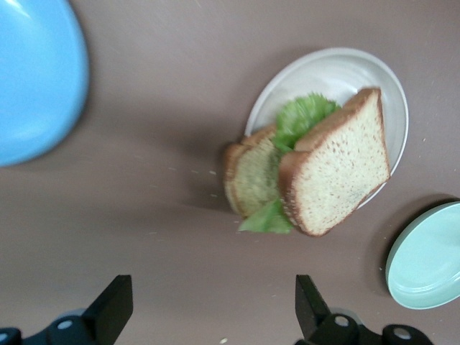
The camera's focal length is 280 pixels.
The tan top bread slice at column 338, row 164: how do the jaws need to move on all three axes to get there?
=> 0.107m right, 0.064m up and 0.097m forward to reach the tan top bread slice at column 338, row 164.
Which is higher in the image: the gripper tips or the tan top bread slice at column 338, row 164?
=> The tan top bread slice at column 338, row 164 is higher in the image.
